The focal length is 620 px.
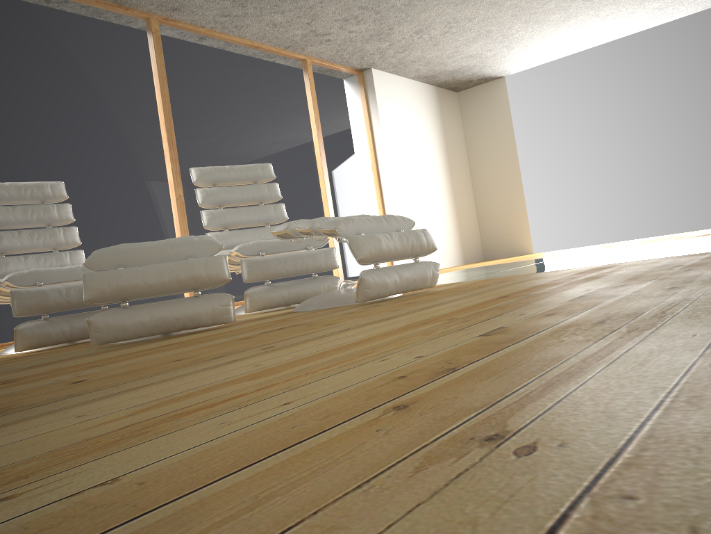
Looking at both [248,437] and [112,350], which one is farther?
[112,350]

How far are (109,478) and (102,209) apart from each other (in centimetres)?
421

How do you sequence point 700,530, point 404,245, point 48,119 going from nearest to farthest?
1. point 700,530
2. point 404,245
3. point 48,119

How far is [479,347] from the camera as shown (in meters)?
1.00

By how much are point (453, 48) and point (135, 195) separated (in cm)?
403

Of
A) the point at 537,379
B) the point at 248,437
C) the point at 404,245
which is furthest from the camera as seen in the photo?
the point at 404,245

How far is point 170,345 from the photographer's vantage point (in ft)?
6.60

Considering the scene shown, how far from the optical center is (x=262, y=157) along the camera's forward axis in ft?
18.9

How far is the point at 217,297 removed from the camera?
2526 millimetres

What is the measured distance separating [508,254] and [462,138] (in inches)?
69.8

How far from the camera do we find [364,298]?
2.60 m

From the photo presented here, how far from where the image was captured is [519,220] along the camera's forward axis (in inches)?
331

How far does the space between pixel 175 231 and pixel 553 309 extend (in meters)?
4.00

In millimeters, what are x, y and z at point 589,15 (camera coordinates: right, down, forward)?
(2497, -2477, 6557)

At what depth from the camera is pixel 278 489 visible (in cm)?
46

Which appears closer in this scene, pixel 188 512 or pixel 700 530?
pixel 700 530

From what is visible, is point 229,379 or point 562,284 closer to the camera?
point 229,379

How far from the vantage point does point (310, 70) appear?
6495 millimetres

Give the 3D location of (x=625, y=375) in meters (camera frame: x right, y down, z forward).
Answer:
(0.29, 0.14, 0.66)

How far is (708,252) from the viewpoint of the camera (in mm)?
2606

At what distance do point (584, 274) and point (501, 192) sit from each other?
632 centimetres

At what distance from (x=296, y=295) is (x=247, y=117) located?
112 inches

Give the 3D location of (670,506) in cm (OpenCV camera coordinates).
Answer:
(17, 14, 34)
